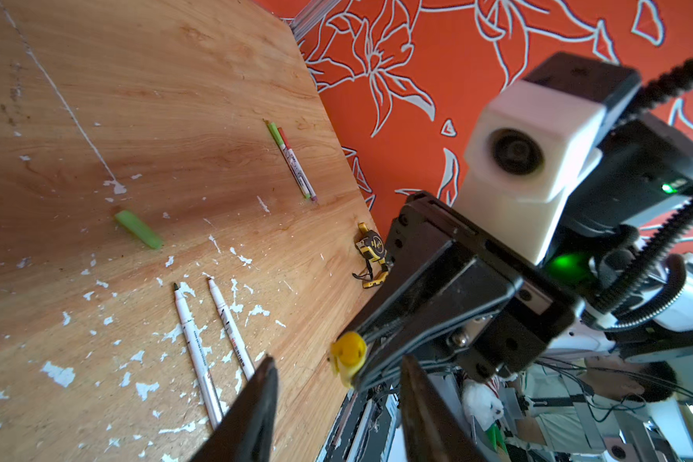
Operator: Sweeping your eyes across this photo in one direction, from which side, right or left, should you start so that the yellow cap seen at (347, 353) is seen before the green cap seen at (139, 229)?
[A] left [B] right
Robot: B
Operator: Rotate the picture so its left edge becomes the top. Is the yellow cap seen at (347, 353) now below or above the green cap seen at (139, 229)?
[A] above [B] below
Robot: B
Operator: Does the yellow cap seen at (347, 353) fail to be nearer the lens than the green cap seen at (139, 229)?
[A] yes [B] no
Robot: B
